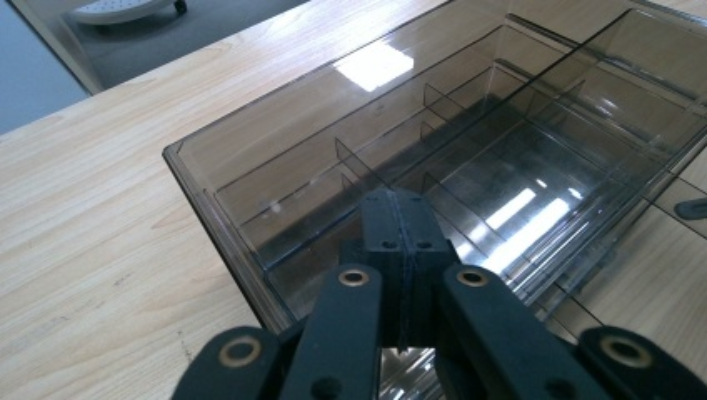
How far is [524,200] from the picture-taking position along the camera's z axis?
230 mm

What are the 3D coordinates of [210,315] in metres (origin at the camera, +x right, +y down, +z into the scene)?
(-0.083, 0.068, 0.210)

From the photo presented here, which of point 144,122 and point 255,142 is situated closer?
point 255,142

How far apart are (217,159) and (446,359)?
134 millimetres

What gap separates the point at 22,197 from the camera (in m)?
0.27

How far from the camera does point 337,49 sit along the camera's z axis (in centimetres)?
34.8

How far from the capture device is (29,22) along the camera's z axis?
0.94m

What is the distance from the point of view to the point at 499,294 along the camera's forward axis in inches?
2.58

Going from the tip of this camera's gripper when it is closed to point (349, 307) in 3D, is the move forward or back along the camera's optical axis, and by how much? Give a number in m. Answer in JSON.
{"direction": "back", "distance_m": 0.051}

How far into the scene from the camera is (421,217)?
0.309ft

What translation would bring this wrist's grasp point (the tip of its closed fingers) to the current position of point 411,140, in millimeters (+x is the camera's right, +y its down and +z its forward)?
(31, -50, 144)

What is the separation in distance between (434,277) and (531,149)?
8.19 inches

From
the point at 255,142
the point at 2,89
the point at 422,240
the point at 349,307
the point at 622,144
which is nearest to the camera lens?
the point at 349,307

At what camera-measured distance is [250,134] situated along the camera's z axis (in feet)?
0.56

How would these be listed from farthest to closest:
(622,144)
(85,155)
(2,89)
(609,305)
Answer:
1. (2,89)
2. (85,155)
3. (622,144)
4. (609,305)

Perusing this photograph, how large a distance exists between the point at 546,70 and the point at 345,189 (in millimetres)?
150

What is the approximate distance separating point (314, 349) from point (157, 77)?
1.207ft

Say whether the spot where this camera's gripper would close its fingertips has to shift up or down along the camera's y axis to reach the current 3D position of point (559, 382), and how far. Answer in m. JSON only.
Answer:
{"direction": "down", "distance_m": 0.016}

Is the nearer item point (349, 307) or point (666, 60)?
point (349, 307)

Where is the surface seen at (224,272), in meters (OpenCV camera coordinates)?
(-0.081, 0.045, 0.225)

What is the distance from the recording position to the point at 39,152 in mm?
297

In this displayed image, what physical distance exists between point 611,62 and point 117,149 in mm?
353

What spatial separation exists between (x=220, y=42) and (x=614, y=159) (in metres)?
0.36

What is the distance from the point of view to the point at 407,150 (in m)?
0.26

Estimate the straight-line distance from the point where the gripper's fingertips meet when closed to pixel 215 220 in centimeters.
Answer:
5.8

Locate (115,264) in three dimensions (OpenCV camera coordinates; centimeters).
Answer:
(-15.5, 4.2, 23.4)

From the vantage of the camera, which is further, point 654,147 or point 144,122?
point 144,122
